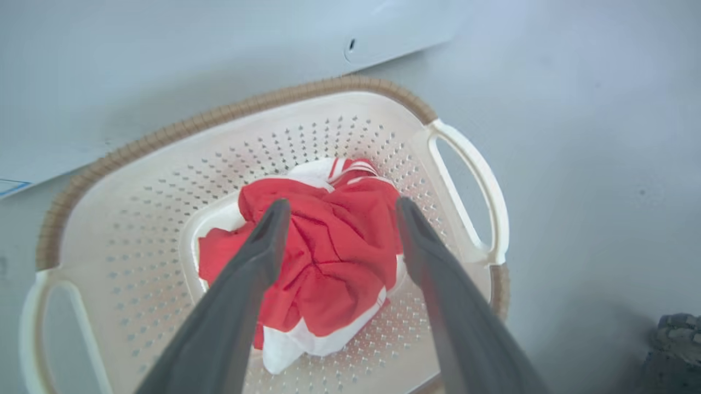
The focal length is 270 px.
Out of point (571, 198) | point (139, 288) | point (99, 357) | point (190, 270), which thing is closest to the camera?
point (99, 357)

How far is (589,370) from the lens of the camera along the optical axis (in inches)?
13.87

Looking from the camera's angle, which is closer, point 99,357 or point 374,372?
point 99,357

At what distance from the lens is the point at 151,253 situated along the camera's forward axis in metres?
0.233

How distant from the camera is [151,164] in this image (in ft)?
0.658

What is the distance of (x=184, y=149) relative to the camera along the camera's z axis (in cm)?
20.5

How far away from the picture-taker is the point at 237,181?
0.292 meters

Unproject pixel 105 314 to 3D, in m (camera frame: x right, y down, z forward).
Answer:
(-0.167, 0.087, 0.180)

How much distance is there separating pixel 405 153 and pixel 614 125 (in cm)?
37.3

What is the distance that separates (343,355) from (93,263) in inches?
8.71

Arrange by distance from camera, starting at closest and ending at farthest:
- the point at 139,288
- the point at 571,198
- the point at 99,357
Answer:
1. the point at 99,357
2. the point at 139,288
3. the point at 571,198

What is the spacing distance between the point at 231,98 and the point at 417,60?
25.5 cm

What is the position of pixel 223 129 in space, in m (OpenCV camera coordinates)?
(-0.094, -0.045, 0.203)

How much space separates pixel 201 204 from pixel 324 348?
19.3cm

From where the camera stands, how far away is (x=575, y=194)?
380mm

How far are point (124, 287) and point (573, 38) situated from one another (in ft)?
2.157

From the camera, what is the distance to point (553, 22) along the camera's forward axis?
41.8cm

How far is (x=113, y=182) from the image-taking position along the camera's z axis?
19.0 centimetres

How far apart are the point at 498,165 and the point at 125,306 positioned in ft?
1.422

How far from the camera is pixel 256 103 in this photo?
19.4 centimetres

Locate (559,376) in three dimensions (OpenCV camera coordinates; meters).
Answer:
(0.287, 0.252, 0.349)

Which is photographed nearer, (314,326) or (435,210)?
(314,326)

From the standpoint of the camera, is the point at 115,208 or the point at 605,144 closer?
the point at 115,208
